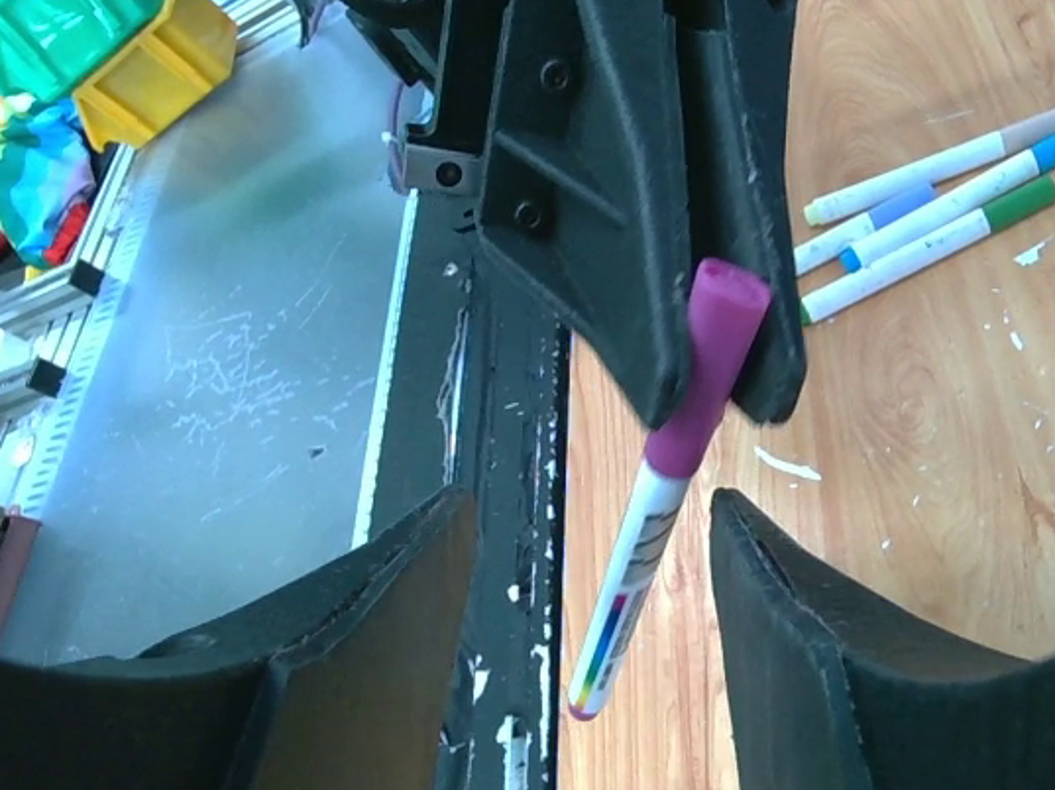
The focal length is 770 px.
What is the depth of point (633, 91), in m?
0.13
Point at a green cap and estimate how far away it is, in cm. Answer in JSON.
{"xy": [1032, 197], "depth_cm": 32.9}
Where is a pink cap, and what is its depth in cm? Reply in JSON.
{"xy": [731, 297], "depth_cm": 11.4}
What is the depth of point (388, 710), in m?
0.10
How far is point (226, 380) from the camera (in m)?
0.55
